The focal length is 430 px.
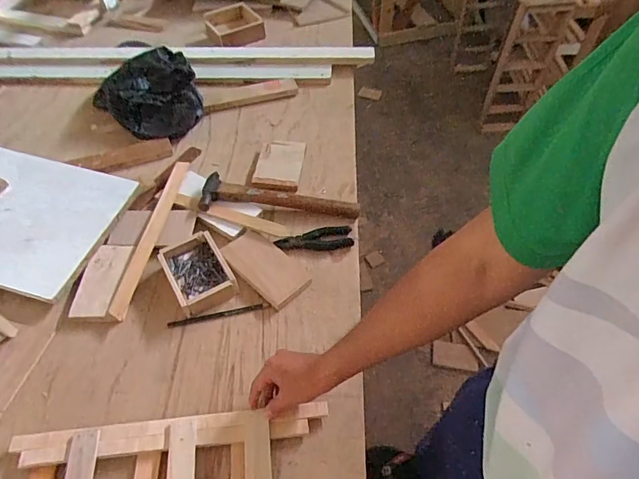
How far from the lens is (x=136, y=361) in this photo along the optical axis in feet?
2.202

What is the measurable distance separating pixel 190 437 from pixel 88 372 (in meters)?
0.204

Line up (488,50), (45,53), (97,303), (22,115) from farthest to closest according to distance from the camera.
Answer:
(488,50) → (45,53) → (22,115) → (97,303)

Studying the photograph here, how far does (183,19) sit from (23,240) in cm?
87.0

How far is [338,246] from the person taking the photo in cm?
80.3

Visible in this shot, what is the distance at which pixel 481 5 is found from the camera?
2261mm

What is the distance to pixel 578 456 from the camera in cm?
26.6

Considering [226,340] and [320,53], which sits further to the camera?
[320,53]

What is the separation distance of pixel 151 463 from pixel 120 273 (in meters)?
0.330

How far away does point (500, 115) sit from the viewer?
6.824 feet

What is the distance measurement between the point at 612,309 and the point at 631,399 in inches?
1.88

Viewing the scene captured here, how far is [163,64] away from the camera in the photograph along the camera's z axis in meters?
1.003

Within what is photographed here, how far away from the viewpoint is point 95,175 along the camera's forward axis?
0.848 meters

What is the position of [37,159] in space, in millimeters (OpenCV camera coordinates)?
(-586, -166, 901)

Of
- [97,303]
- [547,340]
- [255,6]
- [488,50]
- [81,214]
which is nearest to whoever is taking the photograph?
[547,340]

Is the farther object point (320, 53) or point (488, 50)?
point (488, 50)

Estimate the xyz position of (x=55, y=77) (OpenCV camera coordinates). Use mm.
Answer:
(-709, -434, 1162)

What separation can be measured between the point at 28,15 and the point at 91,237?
0.990 metres

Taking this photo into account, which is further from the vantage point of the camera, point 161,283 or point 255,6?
point 255,6

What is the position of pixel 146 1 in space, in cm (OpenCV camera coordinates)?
(-53.8, -74.1, 135.1)

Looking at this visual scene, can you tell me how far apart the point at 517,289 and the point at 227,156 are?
2.303 feet

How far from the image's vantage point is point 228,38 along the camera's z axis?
1221 millimetres

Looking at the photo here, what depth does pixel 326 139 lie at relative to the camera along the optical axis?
3.216ft
